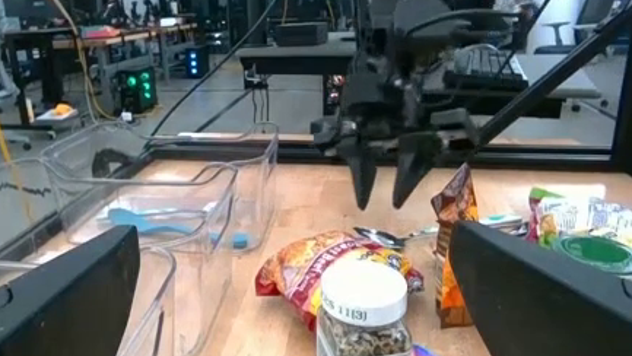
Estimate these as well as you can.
Relative to the white-lidded jar, is a rightward gripper move in the camera view a move toward or away from it?
A: away from
B: toward
B
If this image is rotated 90 degrees clockwise, would the white-lidded jar end up below or above the gripper?
A: above
B: below
B
